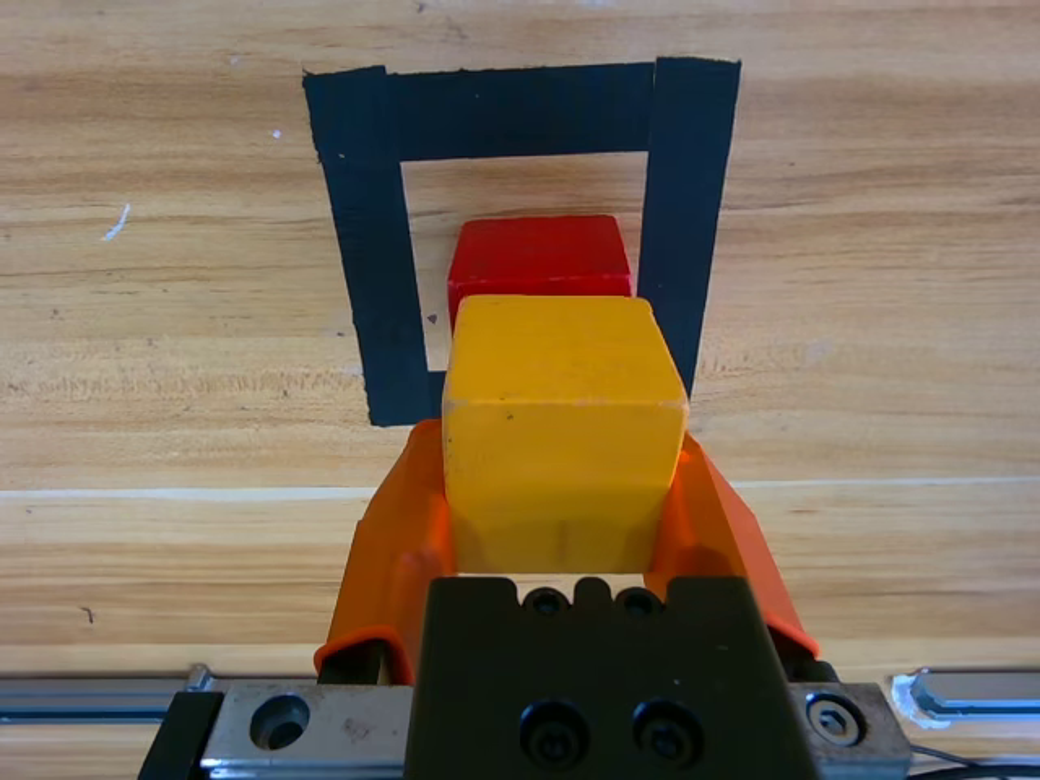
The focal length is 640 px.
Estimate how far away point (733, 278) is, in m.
0.18
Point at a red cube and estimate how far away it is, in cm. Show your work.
Location: (537, 259)
Edges: (448, 273), (625, 247)
Span in the image = sqrt((625 - 448)^2 + (273 - 247)^2) = 179 px
Actual span: about 4.1 cm
Depth = focal length * actual span / span in the image = 640 * 4.1 / 179 = 14.7 cm
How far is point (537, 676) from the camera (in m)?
0.07
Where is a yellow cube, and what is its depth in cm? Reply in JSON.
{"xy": [561, 426], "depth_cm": 10.3}
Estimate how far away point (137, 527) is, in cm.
23.7
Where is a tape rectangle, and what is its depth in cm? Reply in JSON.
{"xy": [376, 244], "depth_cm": 17.3}
